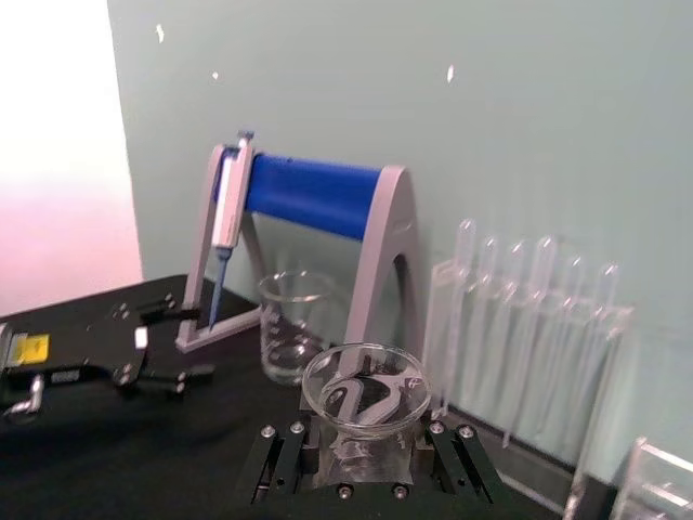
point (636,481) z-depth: 369mm
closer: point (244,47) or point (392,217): point (392,217)
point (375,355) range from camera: 164mm
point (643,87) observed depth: 314mm
